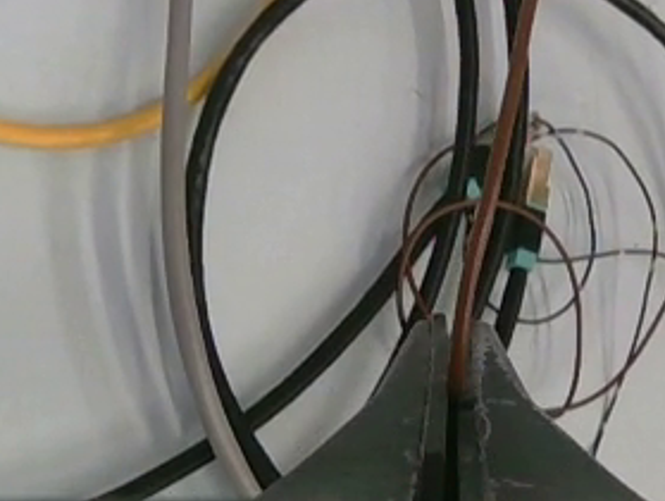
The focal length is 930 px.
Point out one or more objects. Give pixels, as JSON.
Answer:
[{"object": "thin brown wire", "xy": [516, 106]}, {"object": "yellow cable", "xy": [53, 132]}, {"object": "grey cable", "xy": [182, 130]}]

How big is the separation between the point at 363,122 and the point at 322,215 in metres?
0.03

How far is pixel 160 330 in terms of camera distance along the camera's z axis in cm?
26.2

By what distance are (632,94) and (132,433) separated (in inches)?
8.62

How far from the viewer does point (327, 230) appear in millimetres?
286

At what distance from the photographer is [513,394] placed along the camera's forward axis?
0.11 metres

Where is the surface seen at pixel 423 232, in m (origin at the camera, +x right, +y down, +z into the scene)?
(0.029, -0.006, 0.290)

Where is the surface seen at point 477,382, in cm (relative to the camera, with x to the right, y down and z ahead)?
(1.8, 1.6, 11.2)

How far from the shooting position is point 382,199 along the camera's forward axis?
294 millimetres

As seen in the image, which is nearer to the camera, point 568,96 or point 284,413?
point 284,413

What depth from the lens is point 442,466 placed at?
9.0cm

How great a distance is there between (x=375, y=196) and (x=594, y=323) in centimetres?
9.9

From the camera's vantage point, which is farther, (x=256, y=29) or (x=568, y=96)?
(x=568, y=96)

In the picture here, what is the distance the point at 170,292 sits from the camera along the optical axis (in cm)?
24.1

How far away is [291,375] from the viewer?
0.884 feet

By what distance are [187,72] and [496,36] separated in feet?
0.40

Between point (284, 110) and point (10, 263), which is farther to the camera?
point (284, 110)

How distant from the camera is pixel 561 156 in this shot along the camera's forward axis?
1.077 ft
